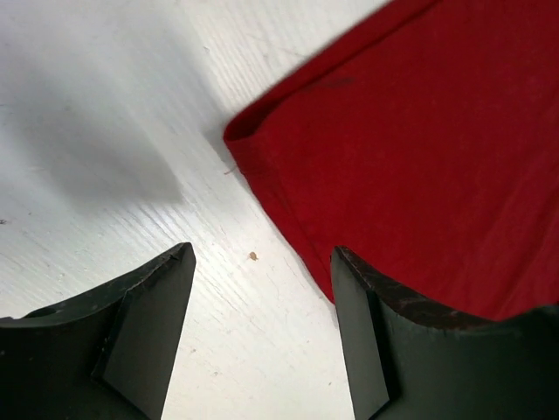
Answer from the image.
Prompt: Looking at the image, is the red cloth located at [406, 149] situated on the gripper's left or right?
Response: Right

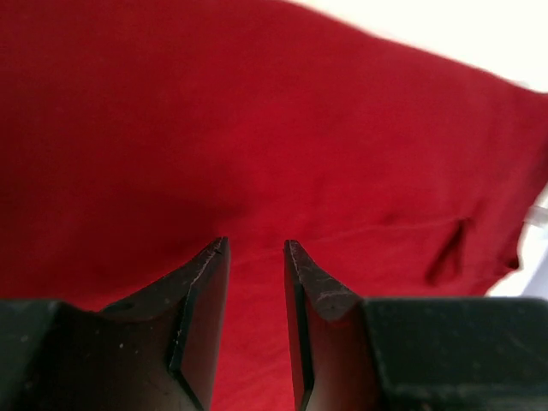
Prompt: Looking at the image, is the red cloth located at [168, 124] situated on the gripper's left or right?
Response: Left

